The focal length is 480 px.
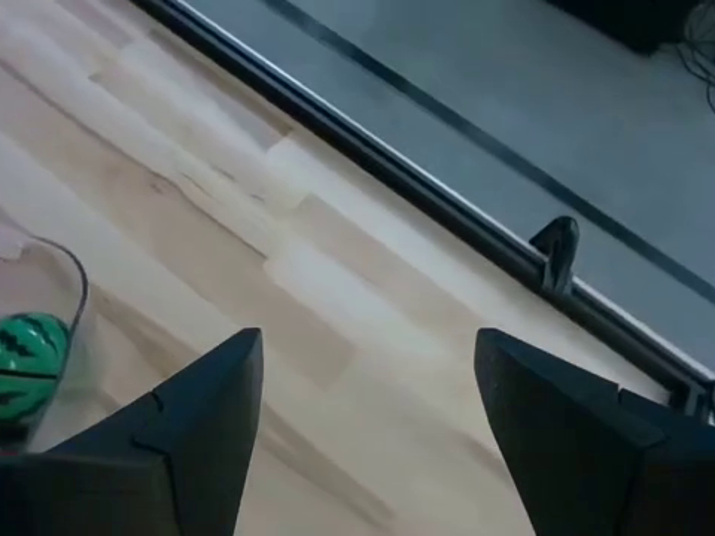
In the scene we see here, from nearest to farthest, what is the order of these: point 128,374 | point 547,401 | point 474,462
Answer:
point 547,401 < point 128,374 < point 474,462

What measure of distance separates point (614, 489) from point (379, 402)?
0.287m

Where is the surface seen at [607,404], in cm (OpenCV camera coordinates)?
(3.6, 2.0, 7.2)

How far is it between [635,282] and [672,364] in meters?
1.402

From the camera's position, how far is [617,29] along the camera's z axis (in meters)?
2.258

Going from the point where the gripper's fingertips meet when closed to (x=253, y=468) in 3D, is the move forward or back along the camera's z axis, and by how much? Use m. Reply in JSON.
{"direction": "forward", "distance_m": 0.195}

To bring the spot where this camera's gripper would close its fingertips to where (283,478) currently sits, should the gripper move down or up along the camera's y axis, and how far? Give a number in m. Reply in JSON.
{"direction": "down", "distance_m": 0.116}

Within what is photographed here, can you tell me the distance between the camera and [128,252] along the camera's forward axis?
348 mm

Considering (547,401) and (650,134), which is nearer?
(547,401)

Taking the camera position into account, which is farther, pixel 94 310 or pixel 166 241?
pixel 166 241

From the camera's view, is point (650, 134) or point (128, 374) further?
point (650, 134)

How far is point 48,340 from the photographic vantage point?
0.254 m

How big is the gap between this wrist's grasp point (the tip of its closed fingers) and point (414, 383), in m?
0.260

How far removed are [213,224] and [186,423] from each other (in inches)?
12.99

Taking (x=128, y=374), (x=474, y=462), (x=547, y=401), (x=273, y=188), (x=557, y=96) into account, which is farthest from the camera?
(x=557, y=96)

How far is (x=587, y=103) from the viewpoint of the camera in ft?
6.678

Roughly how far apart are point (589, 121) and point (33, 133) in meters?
2.063

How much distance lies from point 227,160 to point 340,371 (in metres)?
0.200

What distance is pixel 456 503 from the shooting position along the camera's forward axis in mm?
326

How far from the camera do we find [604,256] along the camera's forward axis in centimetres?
165.8

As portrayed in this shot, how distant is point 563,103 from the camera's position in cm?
199.7

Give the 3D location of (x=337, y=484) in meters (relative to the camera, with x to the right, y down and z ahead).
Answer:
(-0.013, 0.140, 0.313)

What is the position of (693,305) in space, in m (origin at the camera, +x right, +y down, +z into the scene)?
(1.117, 0.126, 1.655)

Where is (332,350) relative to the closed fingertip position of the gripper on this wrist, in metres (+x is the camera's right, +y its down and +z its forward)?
(-0.024, 0.042, 0.244)

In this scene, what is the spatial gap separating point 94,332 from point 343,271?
182 mm

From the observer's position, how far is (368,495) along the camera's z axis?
315mm

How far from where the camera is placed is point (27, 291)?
1.039 feet
